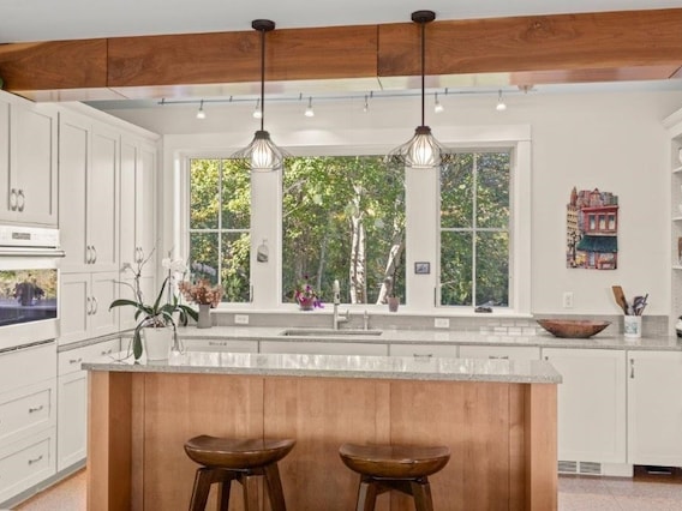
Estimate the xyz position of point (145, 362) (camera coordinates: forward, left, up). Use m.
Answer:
(3.05, 0.90, -0.50)

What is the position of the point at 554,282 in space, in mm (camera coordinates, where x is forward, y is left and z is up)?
(4968, -1603, -203)

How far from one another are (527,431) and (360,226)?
2739 mm

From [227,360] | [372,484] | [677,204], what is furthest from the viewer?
[677,204]

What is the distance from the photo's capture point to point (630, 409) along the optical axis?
14.4ft

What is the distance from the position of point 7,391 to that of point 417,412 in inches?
89.2

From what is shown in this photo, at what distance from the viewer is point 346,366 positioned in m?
2.94

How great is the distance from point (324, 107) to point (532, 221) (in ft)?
6.00

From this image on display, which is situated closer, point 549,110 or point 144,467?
point 144,467

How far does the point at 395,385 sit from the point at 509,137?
104 inches

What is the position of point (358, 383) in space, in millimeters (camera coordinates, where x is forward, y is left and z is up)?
(3091, -81, -598)

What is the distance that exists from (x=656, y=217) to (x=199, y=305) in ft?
11.4

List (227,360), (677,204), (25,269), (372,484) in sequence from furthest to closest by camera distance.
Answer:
(677,204)
(25,269)
(227,360)
(372,484)

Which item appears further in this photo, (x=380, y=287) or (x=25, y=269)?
(x=380, y=287)

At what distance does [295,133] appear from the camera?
17.1ft

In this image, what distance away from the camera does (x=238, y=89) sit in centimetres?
354

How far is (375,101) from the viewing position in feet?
16.9

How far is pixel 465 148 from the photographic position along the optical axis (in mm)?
5132

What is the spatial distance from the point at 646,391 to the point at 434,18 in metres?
2.84

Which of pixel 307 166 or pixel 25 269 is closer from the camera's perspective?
pixel 25 269

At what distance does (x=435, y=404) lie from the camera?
303 centimetres

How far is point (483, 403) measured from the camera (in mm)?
3016

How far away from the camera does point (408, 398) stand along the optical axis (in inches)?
120
